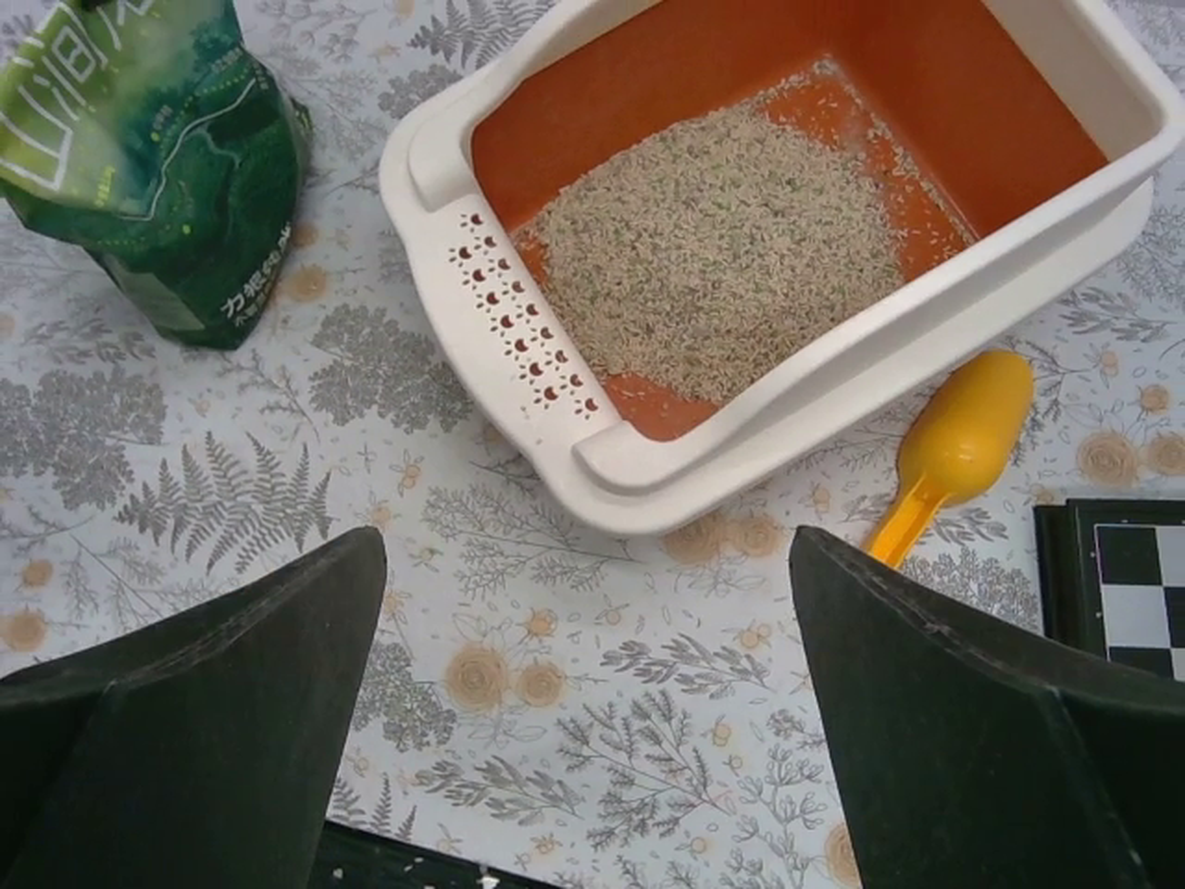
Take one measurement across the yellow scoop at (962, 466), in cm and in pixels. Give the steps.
Physical size: about 5.9 cm
Opposite edges: (910, 432), (992, 486)
Apparent size = sqrt((992 - 910)^2 + (486 - 432)^2) = 98 px
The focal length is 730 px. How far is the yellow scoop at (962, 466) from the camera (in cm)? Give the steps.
Distance = focal length * physical size / apparent size = 730 * 5.9 / 98 = 43.9 cm
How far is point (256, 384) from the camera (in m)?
0.524
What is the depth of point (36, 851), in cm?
6.1
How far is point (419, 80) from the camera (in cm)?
56.6
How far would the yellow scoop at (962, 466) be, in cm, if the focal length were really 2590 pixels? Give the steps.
Distance = focal length * physical size / apparent size = 2590 * 5.9 / 98 = 155.9 cm
